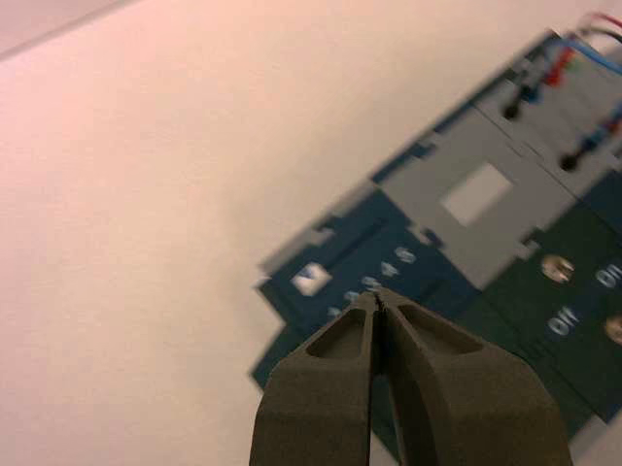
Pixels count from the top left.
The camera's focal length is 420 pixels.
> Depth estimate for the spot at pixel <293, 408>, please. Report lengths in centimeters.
7.3
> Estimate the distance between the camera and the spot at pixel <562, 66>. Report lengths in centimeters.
30.6
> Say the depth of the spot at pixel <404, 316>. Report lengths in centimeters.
10.9
